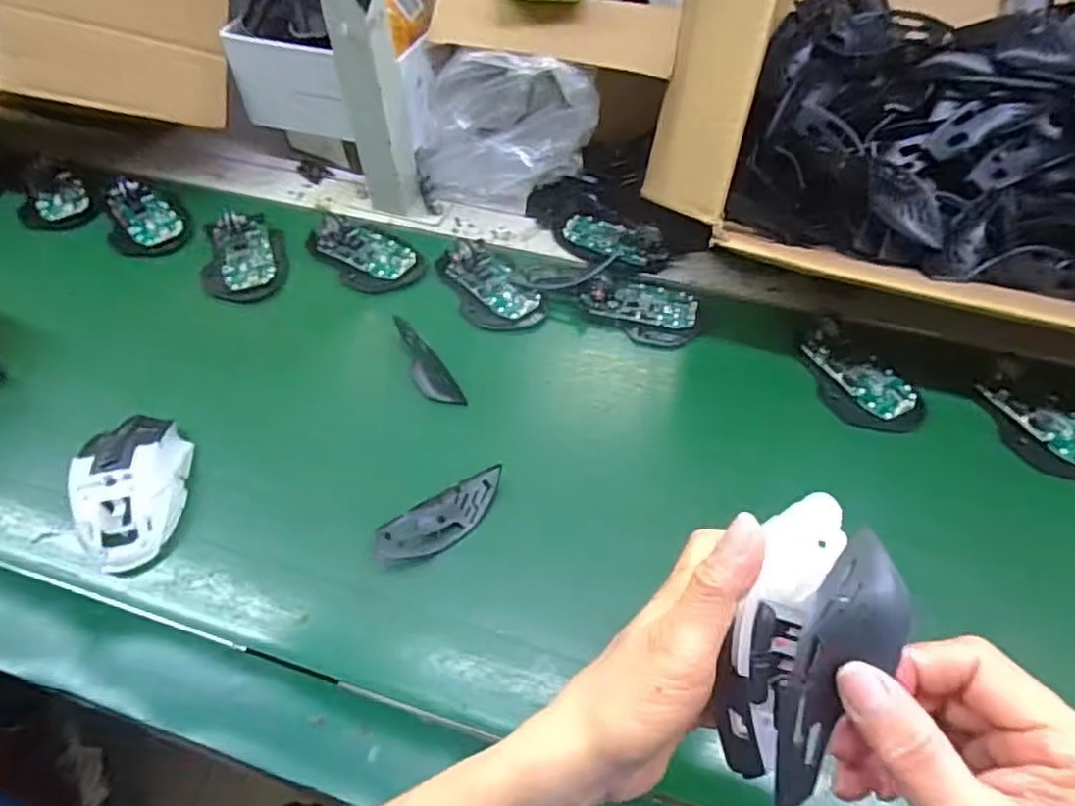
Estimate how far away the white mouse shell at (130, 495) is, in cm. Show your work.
Edge pixels: (131, 416), (131, 572)
True span ≈ 10.8 cm
Span in pixels = 572 - 416 = 156 px
Focal length ≈ 660 px
Distance from the camera = focal length · true span / span in pixels = 660 · 10.8 / 156 = 45.7 cm
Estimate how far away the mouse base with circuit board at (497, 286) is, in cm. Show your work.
Edge pixels: (454, 243), (535, 327)
True span ≈ 10.4 cm
Span in pixels = √((535 - 454)² + (327 - 243)²) = 117 px
Distance from the camera = focal length · true span / span in pixels = 660 · 10.4 / 117 = 58.7 cm
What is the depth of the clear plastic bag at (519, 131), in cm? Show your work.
Edge pixels: (422, 122), (598, 122)
True span ≈ 16.5 cm
Span in pixels = 598 - 422 = 176 px
Distance from the camera = focal length · true span / span in pixels = 660 · 16.5 / 176 = 61.9 cm
